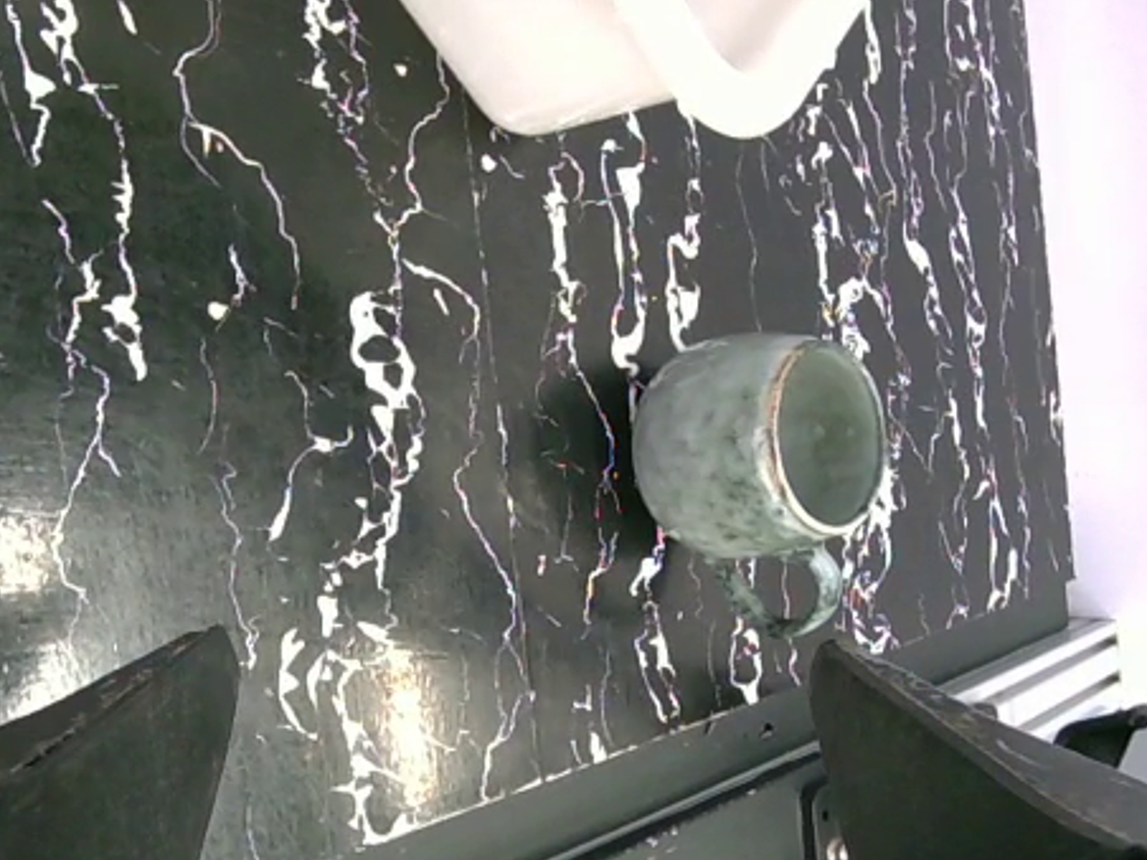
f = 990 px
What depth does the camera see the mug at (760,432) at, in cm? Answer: Maybe 37.5 cm.
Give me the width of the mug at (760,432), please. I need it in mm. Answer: 103 mm
